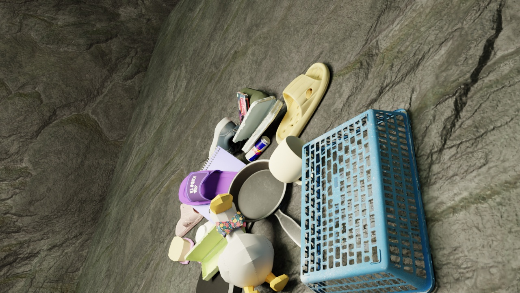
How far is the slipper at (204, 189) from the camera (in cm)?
112.6
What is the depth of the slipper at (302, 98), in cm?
104.0
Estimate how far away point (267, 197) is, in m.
0.94
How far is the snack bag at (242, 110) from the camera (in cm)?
126.1
